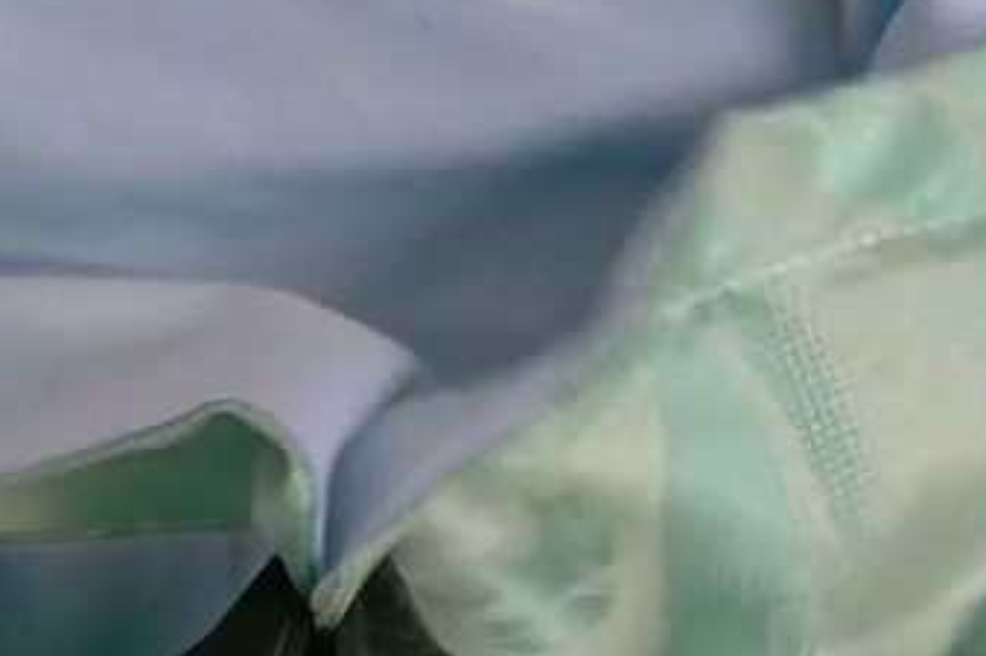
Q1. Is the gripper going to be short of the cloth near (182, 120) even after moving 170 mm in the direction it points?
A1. No

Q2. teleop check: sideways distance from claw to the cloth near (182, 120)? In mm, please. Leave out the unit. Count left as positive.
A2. 26

